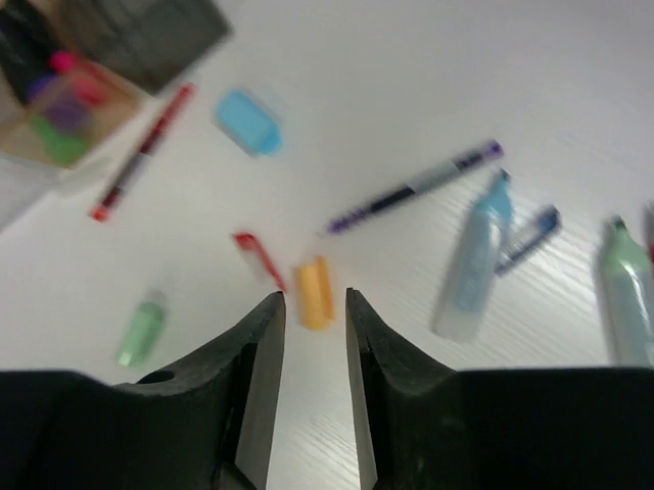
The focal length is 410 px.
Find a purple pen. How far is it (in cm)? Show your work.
Position in the image: (414, 186)
Endpoints: (326, 230), (500, 145)
Apparent span = sqrt((500 - 326)^2 + (230 - 145)^2) = 194 px
Physical span: about 12.0 cm
Depth = focal length * physical span / apparent span = 410 * 12.0 / 194 = 25.4 cm
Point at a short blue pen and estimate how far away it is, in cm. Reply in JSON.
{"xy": [526, 240], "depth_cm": 24.1}
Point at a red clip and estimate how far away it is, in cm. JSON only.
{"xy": [264, 258], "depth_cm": 26.2}
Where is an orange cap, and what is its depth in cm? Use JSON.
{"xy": [314, 294], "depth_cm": 24.2}
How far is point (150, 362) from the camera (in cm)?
27.1
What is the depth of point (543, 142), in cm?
24.4
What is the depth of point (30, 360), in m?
0.28
